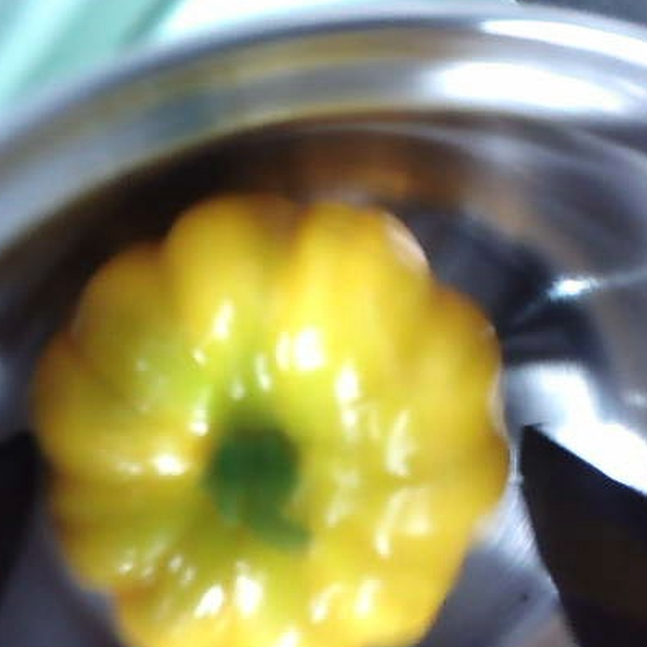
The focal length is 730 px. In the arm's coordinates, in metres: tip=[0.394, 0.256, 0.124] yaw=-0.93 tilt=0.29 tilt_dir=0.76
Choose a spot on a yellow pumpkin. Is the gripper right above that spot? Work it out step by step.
Yellow pumpkin: at (273, 427)
Going straight down, the gripper lands at: (282, 453)
Offset right in the image ≈ -0.001 m
Offset up in the image ≈ 0.012 m
Image right, in the arm's axes = (cos(yaw), sin(yaw)) = (cos(-0.93), sin(-0.93)) = (0.598, -0.802)
Image up, in the arm's axes = (-sin(yaw), cos(yaw)) = (0.802, 0.598)
Move = offset right × image right + offset up × image up = -0.001 × (0.598, -0.802) + 0.012 × (0.802, 0.598) = (0.009, 0.008) m
Goal = tip + move = (0.394, 0.256) + (0.009, 0.008) = (0.403, 0.264) m
Distance to move = √(0.009² + 0.008²) = 0.012 m
Lined up (within 0.02 m)? 0.012 < 0.02, so yes
